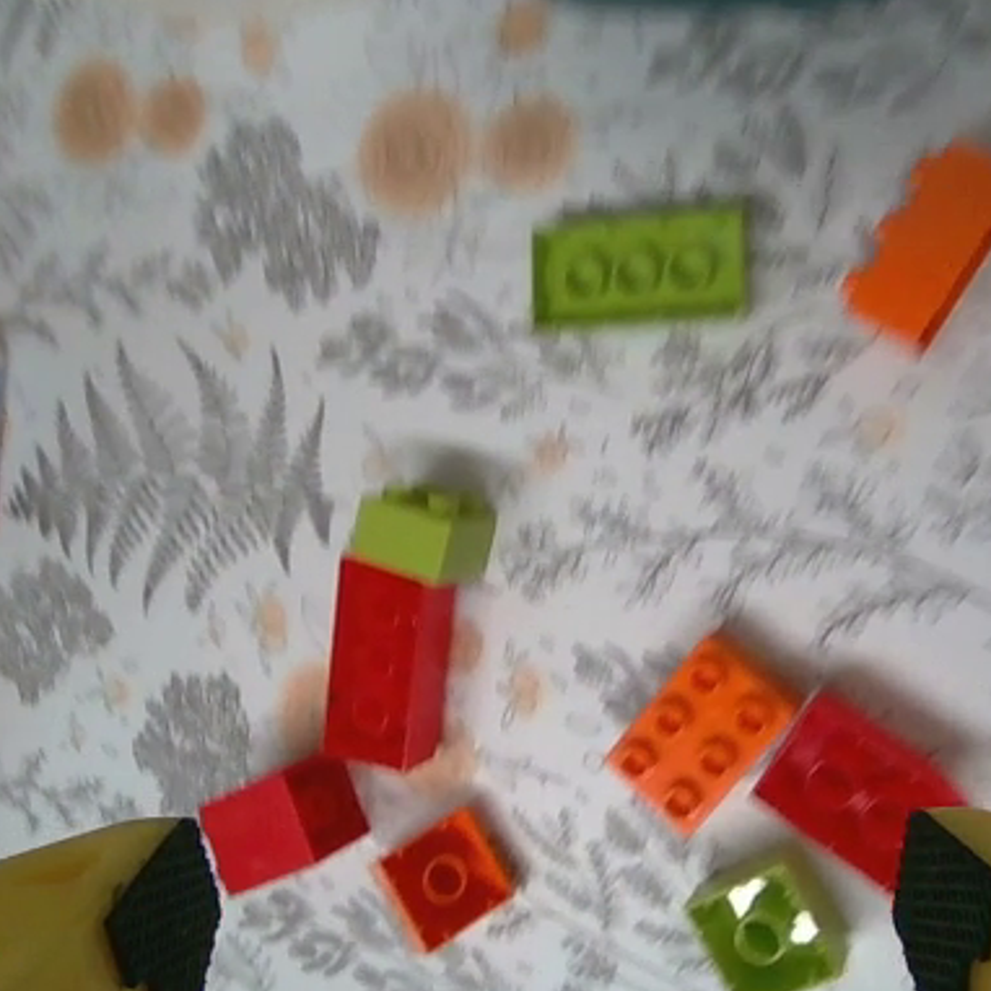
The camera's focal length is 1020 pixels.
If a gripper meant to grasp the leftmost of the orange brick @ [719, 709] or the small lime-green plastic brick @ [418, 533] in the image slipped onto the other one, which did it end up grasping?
The orange brick
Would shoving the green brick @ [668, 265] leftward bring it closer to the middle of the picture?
Yes
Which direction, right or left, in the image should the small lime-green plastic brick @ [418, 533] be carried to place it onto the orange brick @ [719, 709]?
Right
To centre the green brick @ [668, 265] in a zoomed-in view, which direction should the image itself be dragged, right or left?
Left
